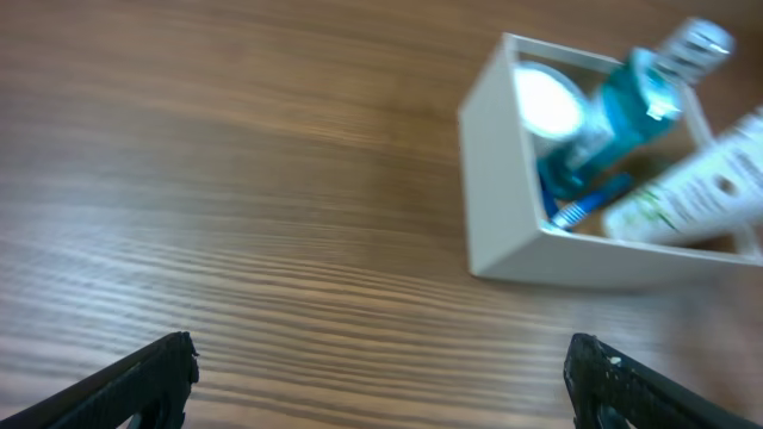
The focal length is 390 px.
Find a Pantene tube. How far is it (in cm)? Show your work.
Position in the image: (703, 198)
Edge pixels: (680, 163), (725, 232)
Size in pixels = sqrt((725 - 680)**2 + (232 - 163)**2) = 82 px
True size ~ 5.9 cm
Depth = focal length * true size / size in pixels = 390 * 5.9 / 82 = 28.1 cm
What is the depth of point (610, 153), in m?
0.33
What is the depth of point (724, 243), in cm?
29.7
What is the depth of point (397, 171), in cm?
36.3
